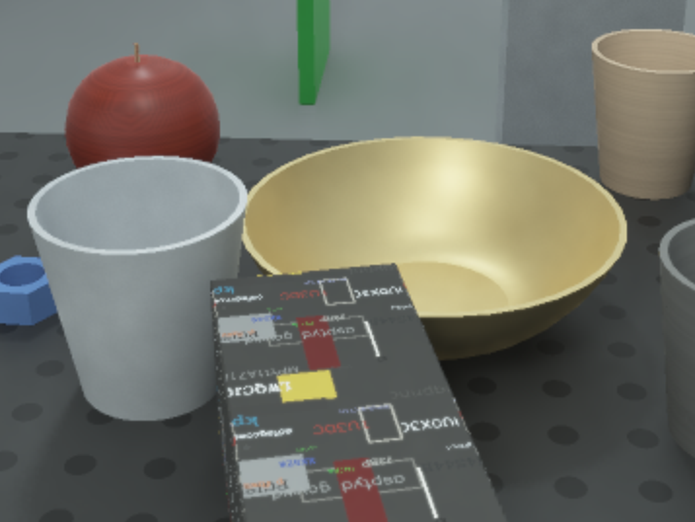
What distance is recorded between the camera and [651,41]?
659 millimetres

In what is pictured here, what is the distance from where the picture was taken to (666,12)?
2279 mm

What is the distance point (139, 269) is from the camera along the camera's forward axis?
430mm

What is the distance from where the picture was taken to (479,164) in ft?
1.94

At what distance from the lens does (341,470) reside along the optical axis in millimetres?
339

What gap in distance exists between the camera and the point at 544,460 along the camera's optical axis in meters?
0.46

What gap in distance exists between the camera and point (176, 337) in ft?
1.49

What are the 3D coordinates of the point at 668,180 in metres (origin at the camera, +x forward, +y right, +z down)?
(0.638, 0.173, -0.044)

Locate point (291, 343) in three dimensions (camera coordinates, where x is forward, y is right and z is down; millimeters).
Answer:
(394, -19, 27)

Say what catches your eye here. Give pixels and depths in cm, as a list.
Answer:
- nut (18, 293): 53.0 cm
- bowl (444, 232): 58.9 cm

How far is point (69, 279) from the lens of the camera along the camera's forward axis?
0.44 m
